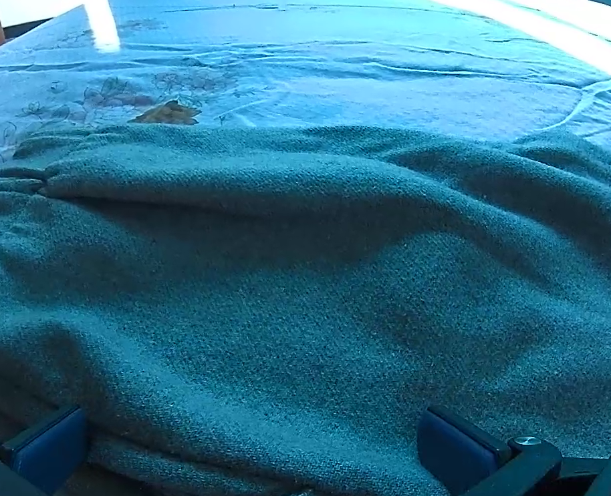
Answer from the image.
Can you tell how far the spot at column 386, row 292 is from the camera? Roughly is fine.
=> 7 in
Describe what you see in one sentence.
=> A rumpled dark teal cloth lies across a pale blue, wrinkled sheet-like surface with a faint floral pattern, with two dark blue gripper pads at the bottom of the view.
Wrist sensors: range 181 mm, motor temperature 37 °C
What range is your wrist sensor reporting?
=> My wrist sensor reports a range of 181 mm.
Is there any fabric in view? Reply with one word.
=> Yes
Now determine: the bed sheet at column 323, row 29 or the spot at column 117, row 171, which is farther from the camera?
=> the bed sheet at column 323, row 29
